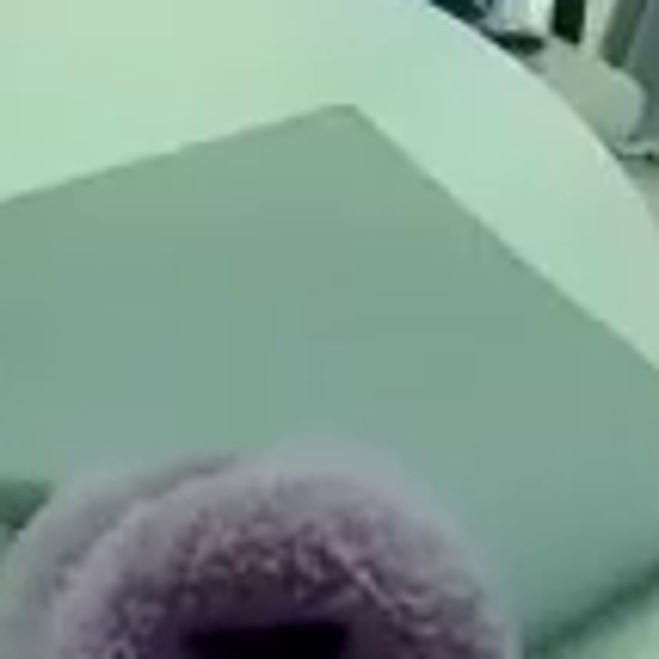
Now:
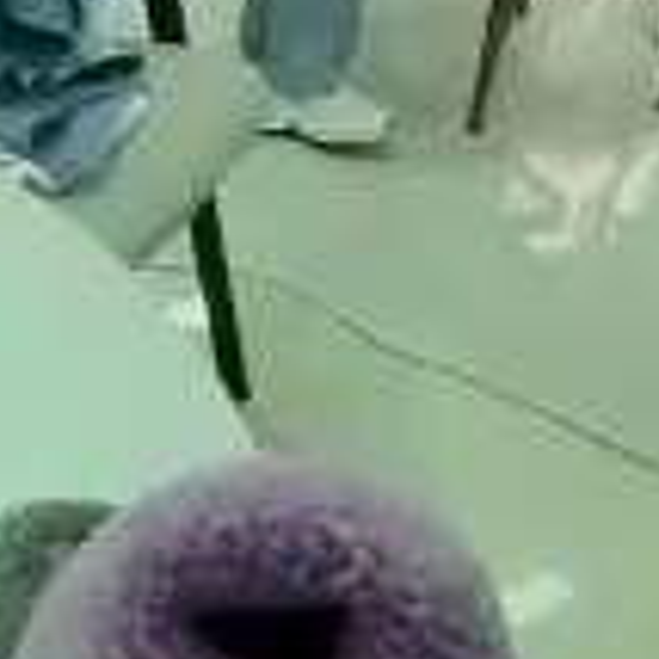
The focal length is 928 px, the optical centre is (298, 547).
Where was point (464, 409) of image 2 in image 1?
out of view
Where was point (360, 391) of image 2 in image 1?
hidden
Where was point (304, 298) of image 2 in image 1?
hidden
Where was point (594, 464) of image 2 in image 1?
out of view
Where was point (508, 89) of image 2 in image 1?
out of view
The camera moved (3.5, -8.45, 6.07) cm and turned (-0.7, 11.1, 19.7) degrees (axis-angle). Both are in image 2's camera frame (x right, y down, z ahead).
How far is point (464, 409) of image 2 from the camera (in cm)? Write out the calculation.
Same point in image 1: out of view, so can't triangulate
Depth by eye ≈ 118.9 cm
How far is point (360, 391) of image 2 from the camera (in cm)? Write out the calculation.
Same point in image 1: hidden, so can't triangulate
Depth by eye ≈ 119.3 cm
